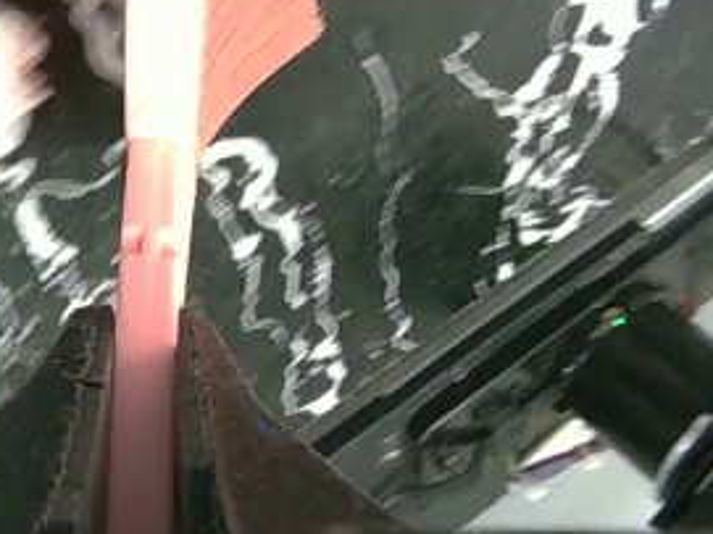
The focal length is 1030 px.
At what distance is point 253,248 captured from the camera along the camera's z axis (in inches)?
11.73

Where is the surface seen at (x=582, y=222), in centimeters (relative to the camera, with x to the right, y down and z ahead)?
(8.4, -1.8, 41.7)

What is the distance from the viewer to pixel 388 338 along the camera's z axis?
14.81 inches

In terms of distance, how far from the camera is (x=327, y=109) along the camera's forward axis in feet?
0.931

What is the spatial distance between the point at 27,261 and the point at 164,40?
0.418 feet

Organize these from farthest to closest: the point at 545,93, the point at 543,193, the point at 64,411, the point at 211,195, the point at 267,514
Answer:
the point at 543,193, the point at 545,93, the point at 211,195, the point at 64,411, the point at 267,514

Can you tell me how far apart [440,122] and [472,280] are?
3.42 inches

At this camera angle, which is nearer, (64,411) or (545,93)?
(64,411)

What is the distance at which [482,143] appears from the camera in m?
0.342

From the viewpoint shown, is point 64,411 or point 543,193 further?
point 543,193

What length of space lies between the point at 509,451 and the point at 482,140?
0.653 feet

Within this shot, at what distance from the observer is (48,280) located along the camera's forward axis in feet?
0.830

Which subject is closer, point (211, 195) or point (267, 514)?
point (267, 514)

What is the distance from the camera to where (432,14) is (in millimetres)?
288

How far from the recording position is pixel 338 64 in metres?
0.275

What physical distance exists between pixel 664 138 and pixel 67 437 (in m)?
0.359

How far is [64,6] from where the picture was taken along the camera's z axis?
210 millimetres

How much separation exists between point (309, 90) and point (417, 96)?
1.68 inches

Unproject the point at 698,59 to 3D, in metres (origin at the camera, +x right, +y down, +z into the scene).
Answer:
(0.121, -0.076, 0.398)

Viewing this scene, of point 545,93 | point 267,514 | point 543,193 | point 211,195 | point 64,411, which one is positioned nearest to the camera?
point 267,514

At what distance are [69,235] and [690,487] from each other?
272 mm

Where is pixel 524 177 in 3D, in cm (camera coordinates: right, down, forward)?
(5.6, -3.1, 37.1)

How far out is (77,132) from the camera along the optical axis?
0.232 meters
